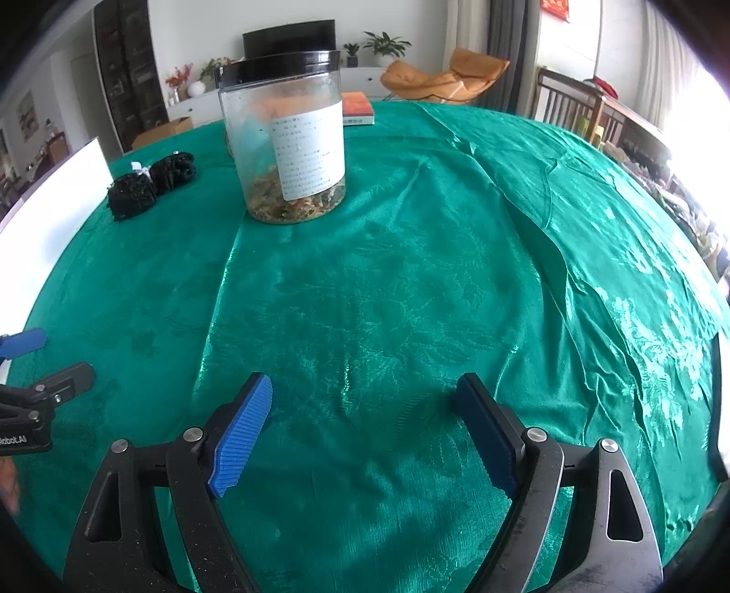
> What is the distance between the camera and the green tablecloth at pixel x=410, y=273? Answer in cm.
15.9 cm
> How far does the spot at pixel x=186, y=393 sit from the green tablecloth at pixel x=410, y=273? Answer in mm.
137 mm
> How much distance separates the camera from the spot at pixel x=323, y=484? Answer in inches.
3.6 in
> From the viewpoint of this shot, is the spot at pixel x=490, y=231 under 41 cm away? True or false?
true
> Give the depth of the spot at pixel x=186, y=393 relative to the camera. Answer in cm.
11.4 cm
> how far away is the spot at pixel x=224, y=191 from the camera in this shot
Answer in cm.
23.1 cm
